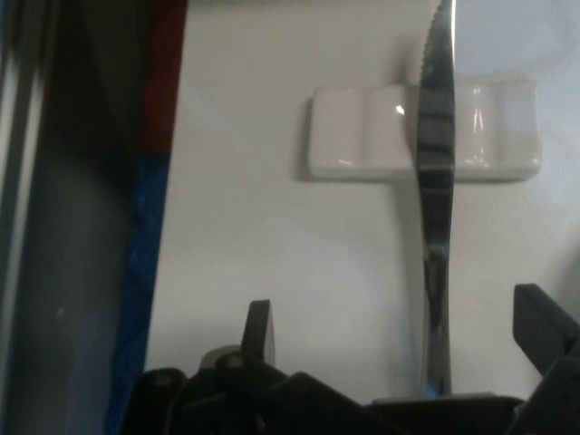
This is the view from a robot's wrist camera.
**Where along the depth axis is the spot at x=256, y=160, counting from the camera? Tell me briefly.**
The depth is 29.5 cm.

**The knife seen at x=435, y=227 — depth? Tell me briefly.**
Approximately 25.9 cm.

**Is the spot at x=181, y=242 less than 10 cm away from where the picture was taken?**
no

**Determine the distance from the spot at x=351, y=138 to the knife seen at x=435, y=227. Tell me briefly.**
They're about 5.9 cm apart.

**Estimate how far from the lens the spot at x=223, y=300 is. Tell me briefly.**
About 29.0 cm from the camera.

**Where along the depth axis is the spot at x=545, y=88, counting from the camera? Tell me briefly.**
About 27.1 cm.

